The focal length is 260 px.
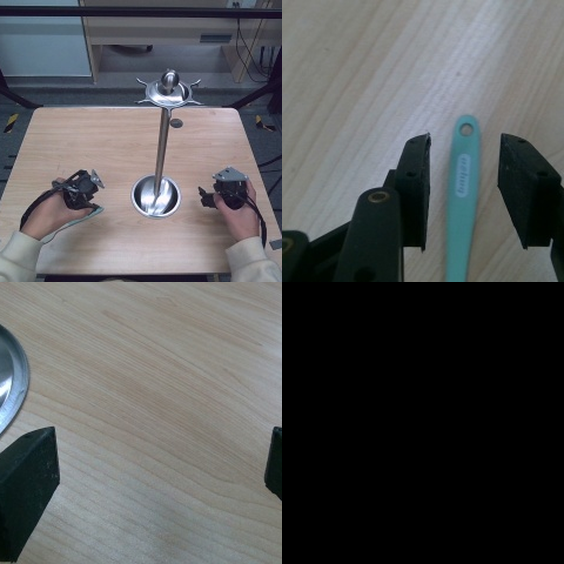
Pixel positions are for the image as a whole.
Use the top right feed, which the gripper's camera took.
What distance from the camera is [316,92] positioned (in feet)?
0.555

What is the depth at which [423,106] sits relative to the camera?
15.8 cm

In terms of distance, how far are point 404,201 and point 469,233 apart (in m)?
0.087

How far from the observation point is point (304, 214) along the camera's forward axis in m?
0.169

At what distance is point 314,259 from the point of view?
0.063 m

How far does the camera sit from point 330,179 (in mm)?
167

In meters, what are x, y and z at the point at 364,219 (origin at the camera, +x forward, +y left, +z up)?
(0.063, 0.014, -0.019)

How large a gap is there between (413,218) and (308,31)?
151 millimetres

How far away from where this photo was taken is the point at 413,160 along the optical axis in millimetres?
86

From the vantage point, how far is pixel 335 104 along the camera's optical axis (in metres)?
0.167

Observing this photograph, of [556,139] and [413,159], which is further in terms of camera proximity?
[556,139]

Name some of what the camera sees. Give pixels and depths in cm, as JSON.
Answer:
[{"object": "wooden worktop", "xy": [306, 75], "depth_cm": 17.0}, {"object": "slim teal handle", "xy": [462, 199], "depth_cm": 15.1}]

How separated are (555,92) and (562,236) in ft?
0.338

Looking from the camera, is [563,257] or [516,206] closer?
[563,257]

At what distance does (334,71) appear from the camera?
0.549 feet

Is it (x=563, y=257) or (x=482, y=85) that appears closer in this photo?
(x=563, y=257)

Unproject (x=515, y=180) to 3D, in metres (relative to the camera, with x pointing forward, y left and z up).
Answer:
(0.088, -0.033, -0.014)

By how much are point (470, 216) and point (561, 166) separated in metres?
0.061
